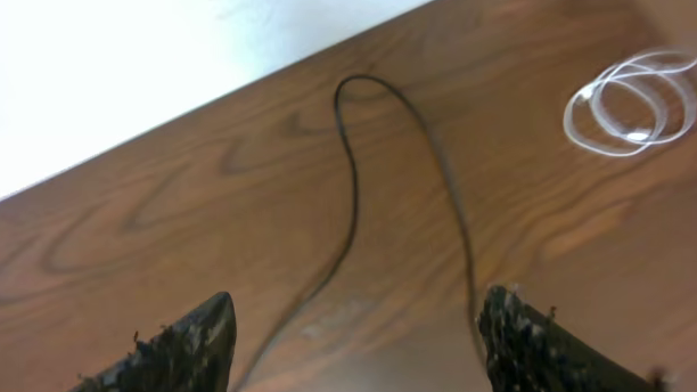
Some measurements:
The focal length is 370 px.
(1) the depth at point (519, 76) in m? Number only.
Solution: 0.456
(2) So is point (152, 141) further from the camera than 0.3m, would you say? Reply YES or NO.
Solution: YES
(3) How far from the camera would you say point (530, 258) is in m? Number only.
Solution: 0.401
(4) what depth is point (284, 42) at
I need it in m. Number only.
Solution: 0.441
